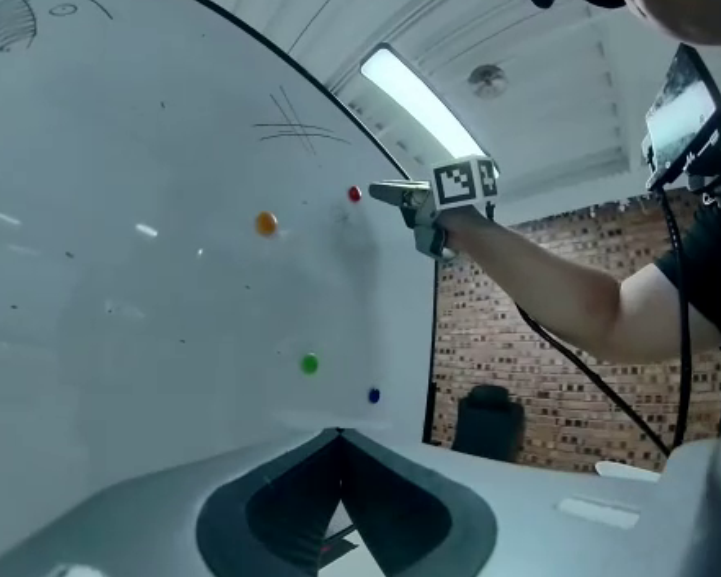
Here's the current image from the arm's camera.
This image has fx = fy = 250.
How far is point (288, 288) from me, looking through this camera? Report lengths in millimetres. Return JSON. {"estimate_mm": 341}
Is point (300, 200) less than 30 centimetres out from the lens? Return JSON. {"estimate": false}
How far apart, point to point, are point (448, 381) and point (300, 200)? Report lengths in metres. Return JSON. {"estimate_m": 2.180}
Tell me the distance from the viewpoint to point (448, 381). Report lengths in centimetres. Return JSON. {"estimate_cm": 210.0}
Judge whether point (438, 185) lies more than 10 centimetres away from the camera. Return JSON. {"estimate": true}
